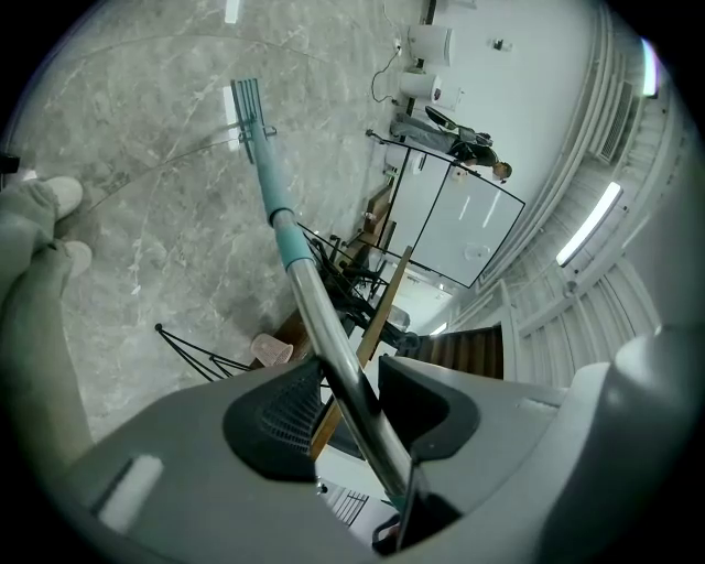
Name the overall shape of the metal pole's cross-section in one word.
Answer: Round
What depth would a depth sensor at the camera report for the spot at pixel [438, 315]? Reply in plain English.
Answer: The distance between the lens and the spot at pixel [438, 315] is 4.48 metres.
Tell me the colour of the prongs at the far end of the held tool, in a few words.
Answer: Teal, or blue-green
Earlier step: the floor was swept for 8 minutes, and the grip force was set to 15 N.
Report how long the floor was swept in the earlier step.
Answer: 8 minutes
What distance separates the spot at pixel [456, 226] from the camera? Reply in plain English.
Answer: The z-distance from the camera to the spot at pixel [456, 226] is 1.63 metres.
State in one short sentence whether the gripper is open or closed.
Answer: The gripper is closed around a pole.
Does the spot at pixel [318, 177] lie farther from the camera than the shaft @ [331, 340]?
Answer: Yes.
